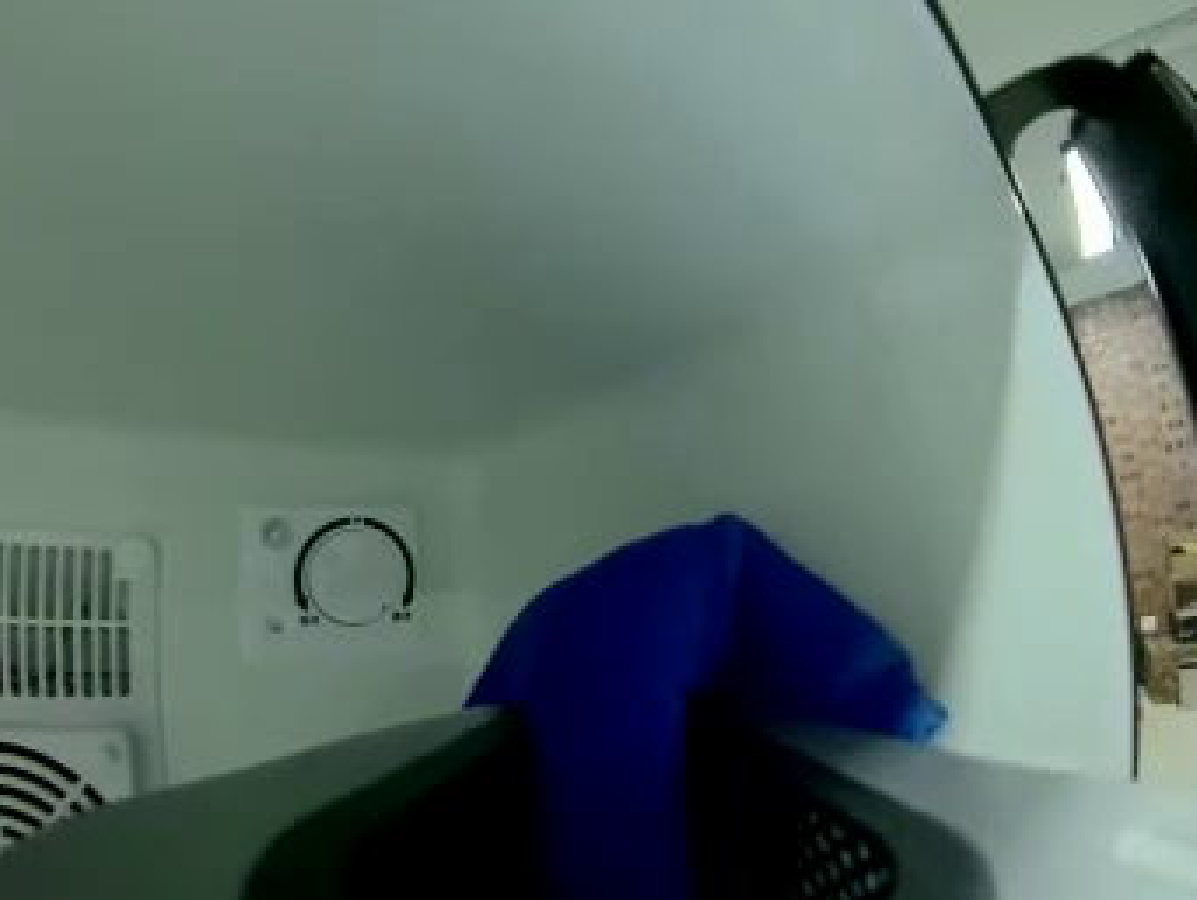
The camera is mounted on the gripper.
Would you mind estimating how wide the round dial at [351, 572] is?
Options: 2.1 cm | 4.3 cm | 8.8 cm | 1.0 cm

4.3 cm

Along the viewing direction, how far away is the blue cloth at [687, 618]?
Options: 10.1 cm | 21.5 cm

10.1 cm

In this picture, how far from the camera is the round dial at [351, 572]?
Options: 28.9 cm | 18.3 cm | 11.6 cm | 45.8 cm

18.3 cm

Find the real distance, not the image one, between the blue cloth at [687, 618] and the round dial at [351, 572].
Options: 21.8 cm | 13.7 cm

13.7 cm

